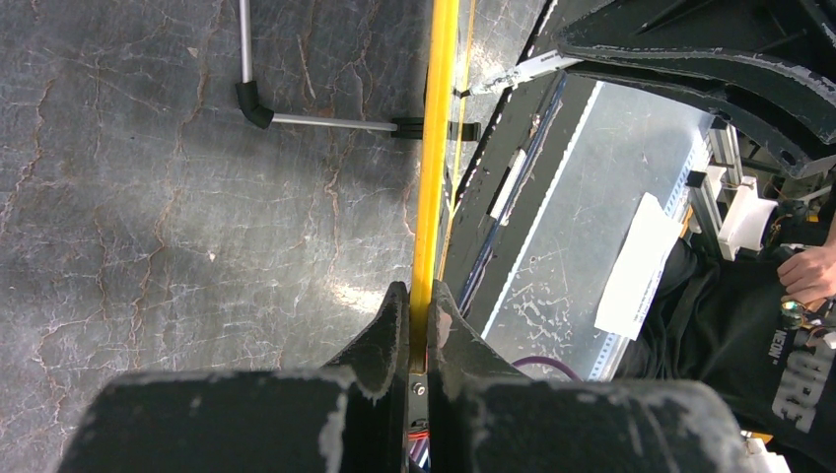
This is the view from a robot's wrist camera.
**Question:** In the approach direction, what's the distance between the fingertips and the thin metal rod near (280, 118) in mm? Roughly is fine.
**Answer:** The thin metal rod near (280, 118): 125 mm.

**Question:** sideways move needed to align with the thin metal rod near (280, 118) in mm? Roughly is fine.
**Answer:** Probably 78 mm left.

